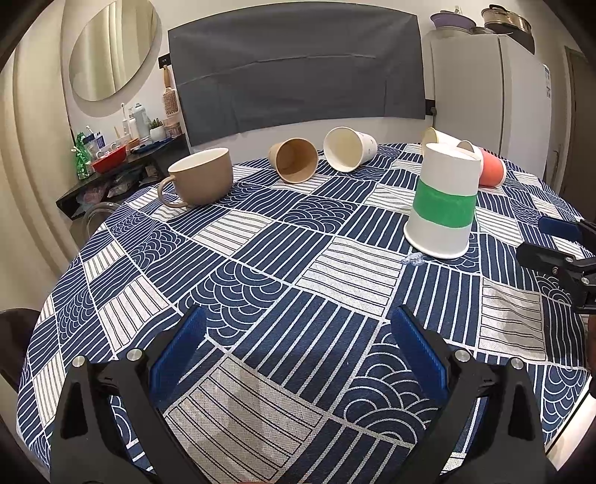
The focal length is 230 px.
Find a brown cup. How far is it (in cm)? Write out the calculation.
Position in the image: (294, 158)
Endpoints: (274, 168), (317, 152)
Apparent span = sqrt((317 - 274)**2 + (168 - 152)**2) = 46 px
Physical span ~ 7.1 cm
Distance = focal length * physical span / apparent span = 230 * 7.1 / 46 = 35.5 cm
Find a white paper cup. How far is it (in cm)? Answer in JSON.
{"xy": [348, 148], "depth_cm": 34.6}
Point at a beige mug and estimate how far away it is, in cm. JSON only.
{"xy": [201, 177], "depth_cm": 28.5}
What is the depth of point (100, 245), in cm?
27.8
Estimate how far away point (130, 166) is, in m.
0.644
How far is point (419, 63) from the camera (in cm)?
75.1
